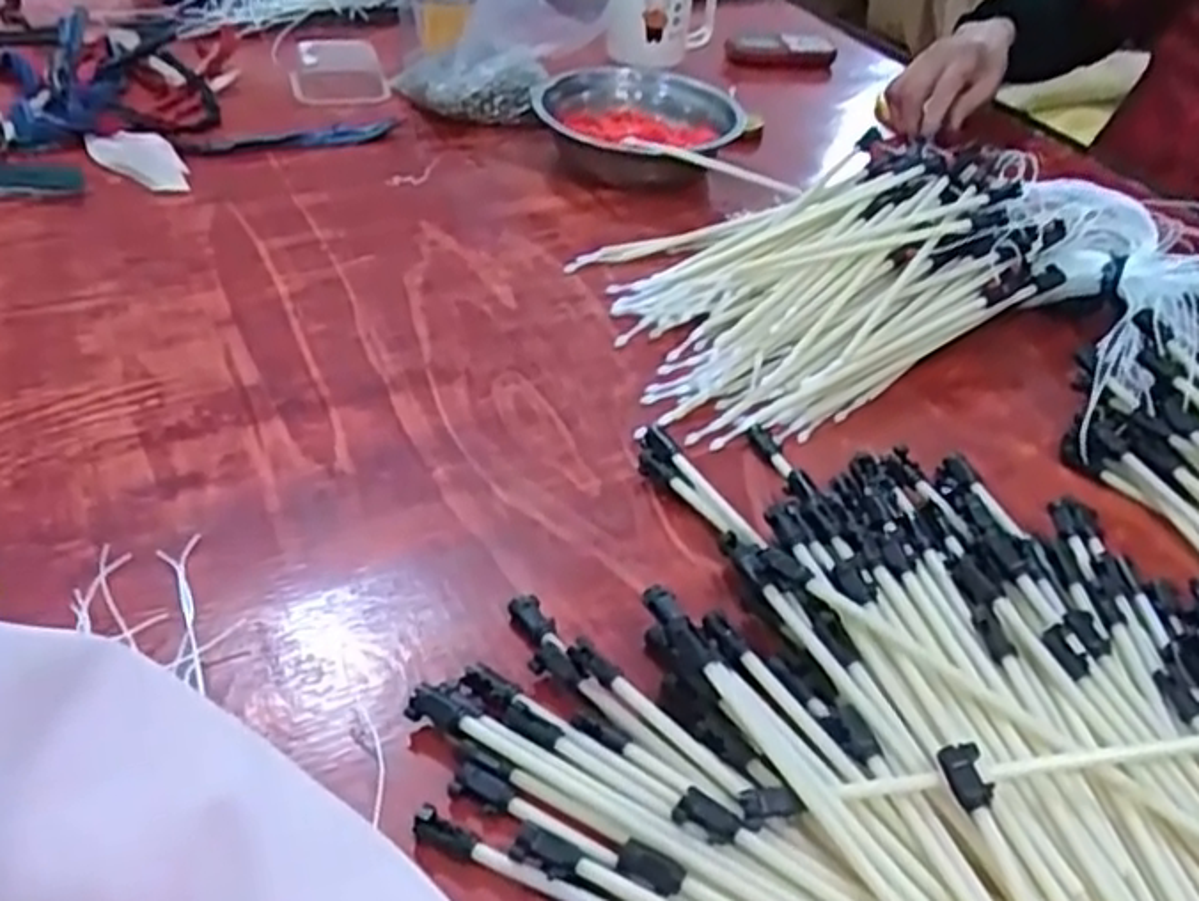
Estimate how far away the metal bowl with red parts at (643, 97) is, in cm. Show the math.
Endpoints: (531, 104), (745, 111)
Physical span: about 17.4 cm
Span in the image = sqrt((745 - 531)^2 + (111 - 104)^2) = 214 px
Focal length: about 1060 px
Depth = focal length * physical span / span in the image = 1060 * 17.4 / 214 = 86.2 cm
